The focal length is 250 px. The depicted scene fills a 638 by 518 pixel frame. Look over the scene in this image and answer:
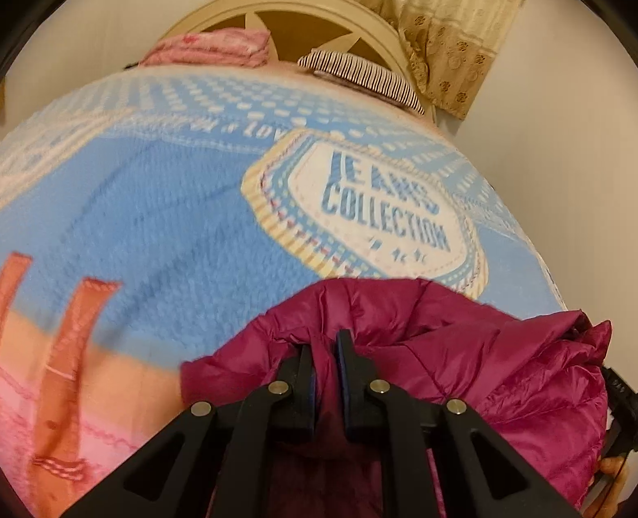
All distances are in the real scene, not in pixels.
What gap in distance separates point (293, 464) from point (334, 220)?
20.3 cm

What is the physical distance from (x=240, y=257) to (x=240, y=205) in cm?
5.8

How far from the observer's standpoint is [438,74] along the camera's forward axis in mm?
1091

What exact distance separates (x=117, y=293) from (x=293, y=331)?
0.385 feet

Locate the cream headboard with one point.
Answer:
[303, 20]

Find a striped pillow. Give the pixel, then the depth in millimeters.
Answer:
[360,74], 950 millimeters

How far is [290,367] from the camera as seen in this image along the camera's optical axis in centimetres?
8.9

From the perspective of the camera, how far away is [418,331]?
142 mm

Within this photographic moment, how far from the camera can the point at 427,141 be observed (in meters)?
0.679

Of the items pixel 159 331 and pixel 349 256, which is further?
pixel 349 256

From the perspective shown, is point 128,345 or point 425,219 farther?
point 425,219

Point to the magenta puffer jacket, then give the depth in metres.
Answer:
(483, 358), 0.110 metres

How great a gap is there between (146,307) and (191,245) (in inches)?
2.22

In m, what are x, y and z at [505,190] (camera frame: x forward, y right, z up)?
(1.405, 1.341, 0.516)

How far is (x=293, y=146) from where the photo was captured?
0.320 meters

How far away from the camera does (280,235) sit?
0.202 metres

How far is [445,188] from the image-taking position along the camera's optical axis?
438 millimetres

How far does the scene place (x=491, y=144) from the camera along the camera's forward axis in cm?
142.4

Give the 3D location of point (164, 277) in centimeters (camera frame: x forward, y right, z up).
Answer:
(14.3, -10.1, -1.1)

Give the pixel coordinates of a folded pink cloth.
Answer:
(213,46)

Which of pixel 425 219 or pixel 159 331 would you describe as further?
pixel 425 219
